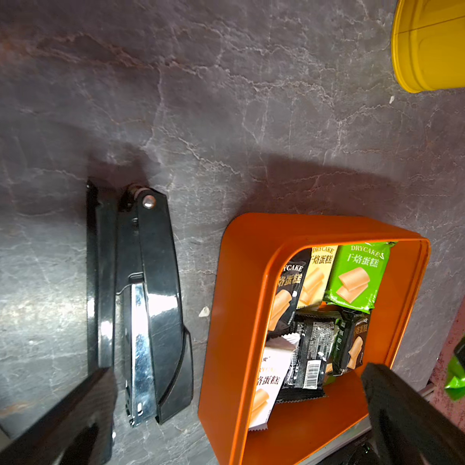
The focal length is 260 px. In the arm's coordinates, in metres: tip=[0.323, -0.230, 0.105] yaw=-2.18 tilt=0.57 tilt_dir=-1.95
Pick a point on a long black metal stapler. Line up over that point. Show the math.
Long black metal stapler: pixel (131, 262)
Where the gripper would land: (177, 290)
Gap right in the image ≈ -0.023 m
Gap up in the image ≈ 0.022 m
Image right, in the arm's axes = (cos(yaw), sin(yaw)) = (cos(-2.18), sin(-2.18)) = (-0.572, -0.820)
Image up, in the arm's axes = (-sin(yaw), cos(yaw)) = (0.820, -0.572)
Move = gap right · image right + gap up · image up = -0.023 · (-0.572, -0.820) + 0.022 · (0.820, -0.572) = (0.031, 0.006) m
New position = tip + move = (0.323, -0.230) + (0.031, 0.006) = (0.354, -0.224) m
Distance to move = √(0.031² + 0.006²) = 0.032 m
Lined up to begin with (within 0.02 m)? 0.032 ≥ 0.02, so no
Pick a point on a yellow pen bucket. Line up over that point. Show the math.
Yellow pen bucket: pixel (461, 42)
Where the gripper would land: (177, 290)
Gap right in the image ≈ 0.204 m
Gap up in the image ≈ 0.132 m
Image right, in the arm's axes = (cos(yaw), sin(yaw)) = (cos(-2.18), sin(-2.18)) = (-0.572, -0.820)
Image up, in the arm's axes = (-sin(yaw), cos(yaw)) = (0.820, -0.572)
Move = gap right · image right + gap up · image up = 0.204 · (-0.572, -0.820) + 0.132 · (0.820, -0.572) = (-0.008, -0.243) m
New position = tip + move = (0.323, -0.230) + (-0.008, -0.243) = (0.315, -0.473) m
Distance to move = √((-0.008)² + (-0.243)²) = 0.243 m
Lined up to begin with (within 0.02 m)? 0.243 ≥ 0.02, so no
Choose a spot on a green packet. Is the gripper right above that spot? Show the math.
Green packet: pixel (360, 260)
Where the gripper would land: (177, 290)
Gap right in the image ≈ 0.167 m
Gap up in the image ≈ -0.025 m, after correcting for the viewing angle (in raw pixels, the point is above the landing spot)
Image right, in the arm's axes = (cos(yaw), sin(yaw)) = (cos(-2.18), sin(-2.18)) = (-0.572, -0.820)
Image up, in the arm's axes = (-sin(yaw), cos(yaw)) = (0.820, -0.572)
Move = gap right · image right + gap up · image up = 0.167 · (-0.572, -0.820) + (-0.025) · (0.820, -0.572) = (-0.116, -0.123) m
New position = tip + move = (0.323, -0.230) + (-0.116, -0.123) = (0.207, -0.353) m
Distance to move = √((-0.116)² + (-0.123)²) = 0.169 m
Lined up (within 0.02 m)? 0.169 ≥ 0.02, so no
